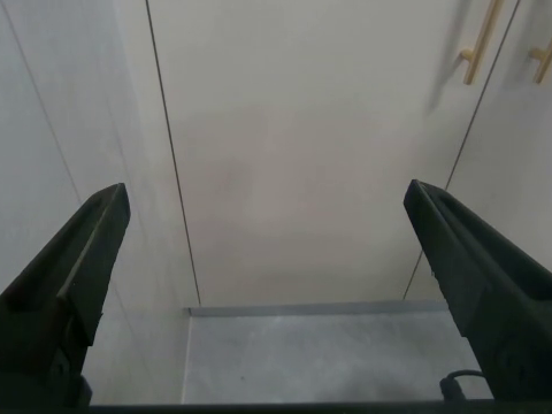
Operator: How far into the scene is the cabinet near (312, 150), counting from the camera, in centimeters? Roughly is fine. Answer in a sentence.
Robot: From the lens, the cabinet near (312, 150) is about 54 centimeters away.
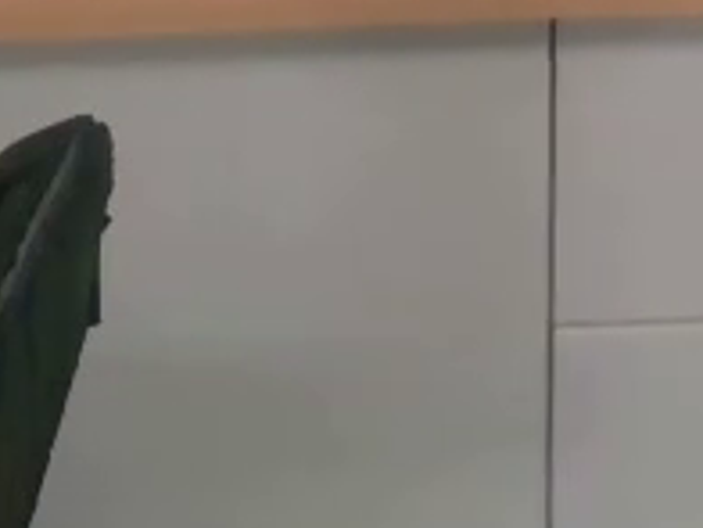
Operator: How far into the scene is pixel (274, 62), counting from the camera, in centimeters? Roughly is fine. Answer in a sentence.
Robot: From the lens, pixel (274, 62) is about 51 centimeters away.
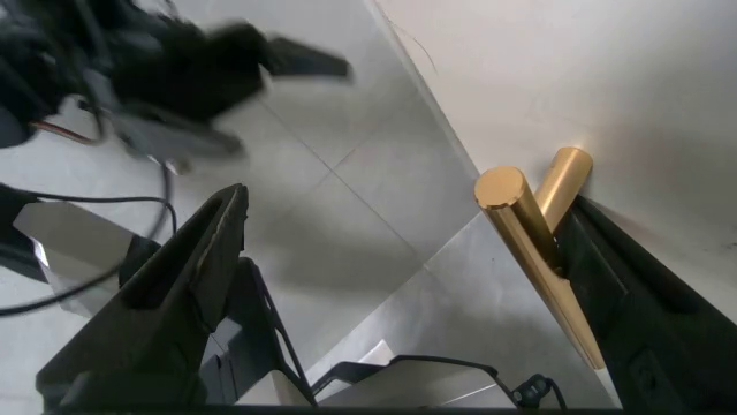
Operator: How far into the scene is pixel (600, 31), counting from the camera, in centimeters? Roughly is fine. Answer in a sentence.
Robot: From the lens, pixel (600, 31) is about 20 centimeters away.
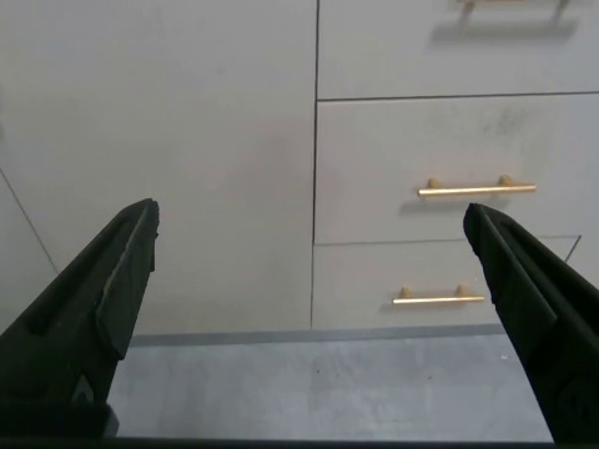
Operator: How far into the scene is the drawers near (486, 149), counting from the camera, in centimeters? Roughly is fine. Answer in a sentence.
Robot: From the lens, the drawers near (486, 149) is about 46 centimeters away.
